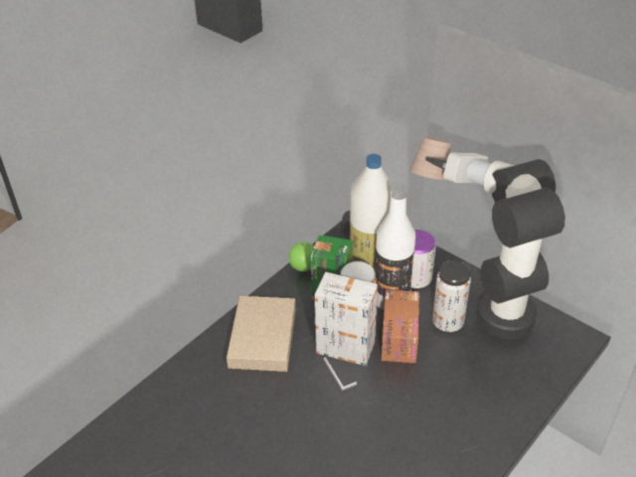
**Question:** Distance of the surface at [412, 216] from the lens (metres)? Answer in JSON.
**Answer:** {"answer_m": 3.09}

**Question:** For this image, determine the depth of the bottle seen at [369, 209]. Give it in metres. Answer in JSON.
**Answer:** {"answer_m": 1.60}

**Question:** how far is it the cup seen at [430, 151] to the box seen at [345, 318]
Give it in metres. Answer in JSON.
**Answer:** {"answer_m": 0.45}

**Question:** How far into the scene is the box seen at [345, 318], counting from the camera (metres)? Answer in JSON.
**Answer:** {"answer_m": 1.52}

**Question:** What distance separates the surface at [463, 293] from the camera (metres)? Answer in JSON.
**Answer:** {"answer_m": 1.58}

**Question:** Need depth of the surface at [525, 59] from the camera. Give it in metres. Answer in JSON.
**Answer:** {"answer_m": 1.77}

